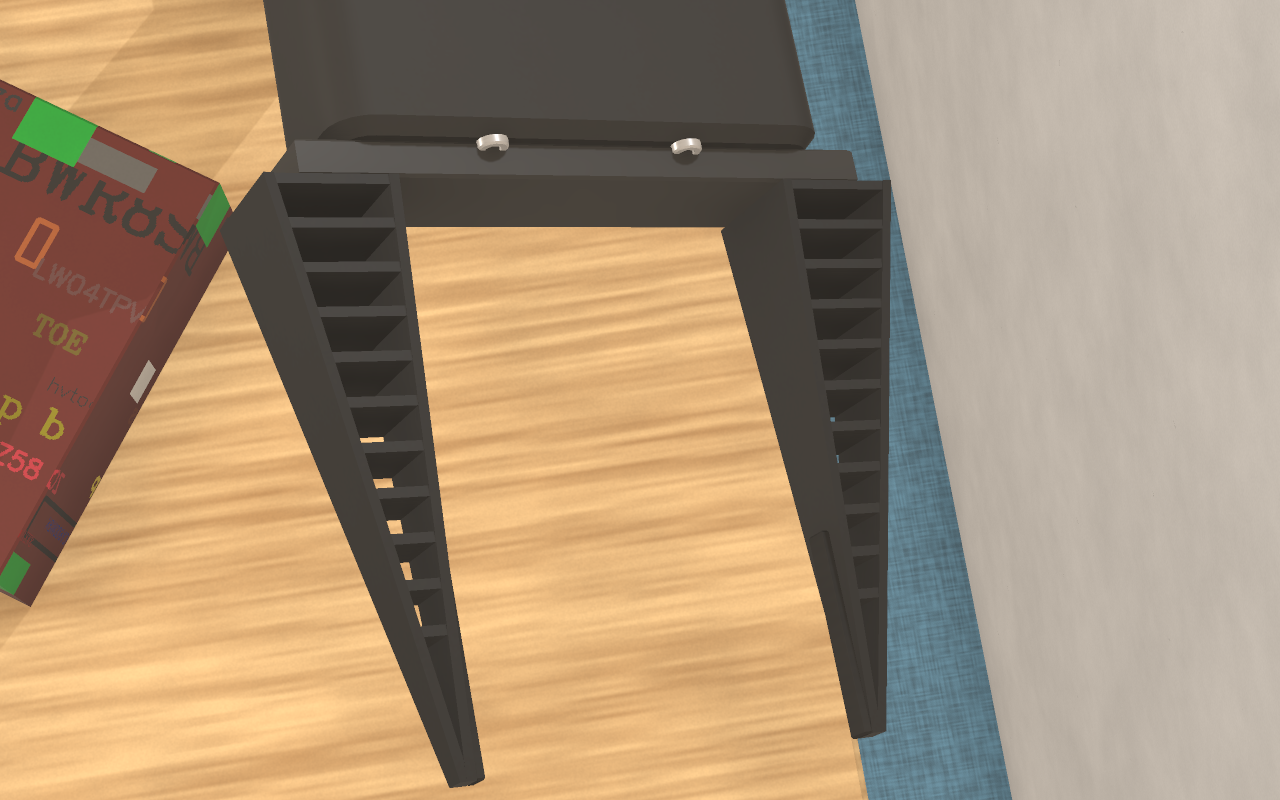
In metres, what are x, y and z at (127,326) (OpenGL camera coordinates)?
(-0.145, 0.021, -0.667)

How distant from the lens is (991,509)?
4.112ft

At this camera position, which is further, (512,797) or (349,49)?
(512,797)

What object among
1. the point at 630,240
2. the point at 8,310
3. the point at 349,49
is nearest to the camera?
the point at 349,49

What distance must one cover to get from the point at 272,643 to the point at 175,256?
11.6 cm

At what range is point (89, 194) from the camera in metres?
0.677

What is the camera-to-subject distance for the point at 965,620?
1.342 meters

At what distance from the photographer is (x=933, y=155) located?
4.152ft

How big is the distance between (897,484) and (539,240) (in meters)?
0.671

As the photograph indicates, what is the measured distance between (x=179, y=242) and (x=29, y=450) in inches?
2.84

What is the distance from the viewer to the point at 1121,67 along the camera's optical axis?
88.6cm

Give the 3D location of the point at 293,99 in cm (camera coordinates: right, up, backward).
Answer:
(-5.3, 4.6, -36.3)

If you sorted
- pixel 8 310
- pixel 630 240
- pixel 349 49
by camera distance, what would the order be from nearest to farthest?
pixel 349 49 < pixel 8 310 < pixel 630 240

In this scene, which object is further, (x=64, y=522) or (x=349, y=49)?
(x=64, y=522)

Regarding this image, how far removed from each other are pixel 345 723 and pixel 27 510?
109 mm

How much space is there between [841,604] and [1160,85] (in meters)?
0.514

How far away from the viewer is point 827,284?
0.391m

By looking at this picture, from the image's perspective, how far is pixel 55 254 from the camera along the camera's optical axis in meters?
0.672

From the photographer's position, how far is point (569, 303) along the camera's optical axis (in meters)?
0.716

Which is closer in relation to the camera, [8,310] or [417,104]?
[417,104]

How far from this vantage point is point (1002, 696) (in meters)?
1.301

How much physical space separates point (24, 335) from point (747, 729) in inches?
9.25

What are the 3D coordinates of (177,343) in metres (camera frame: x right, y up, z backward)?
(-0.139, 0.017, -0.711)
